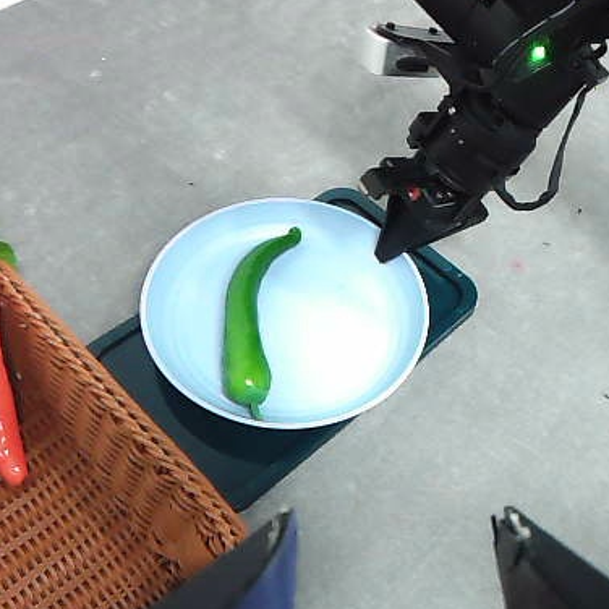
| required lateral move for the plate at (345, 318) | left |
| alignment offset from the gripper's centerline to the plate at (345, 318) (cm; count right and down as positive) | [-4.0, 7.4] |
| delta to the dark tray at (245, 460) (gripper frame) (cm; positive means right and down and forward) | [-10.1, 14.4, 32.0] |
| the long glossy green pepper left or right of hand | left |
